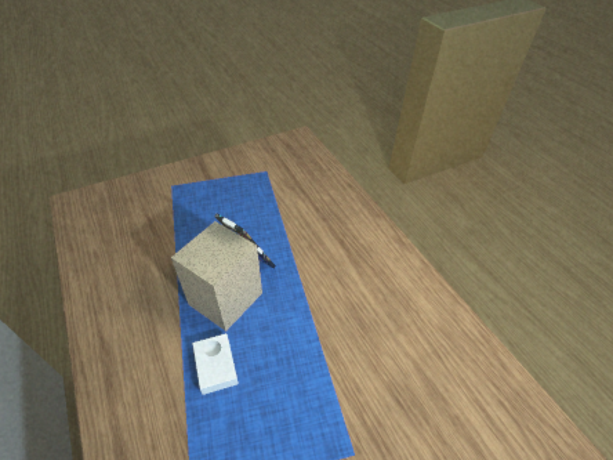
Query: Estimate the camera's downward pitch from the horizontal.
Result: 47 deg
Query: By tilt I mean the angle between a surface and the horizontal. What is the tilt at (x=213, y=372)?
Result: 0 deg
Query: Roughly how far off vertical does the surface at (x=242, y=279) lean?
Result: 0 deg
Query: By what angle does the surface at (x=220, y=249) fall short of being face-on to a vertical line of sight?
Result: 0 deg
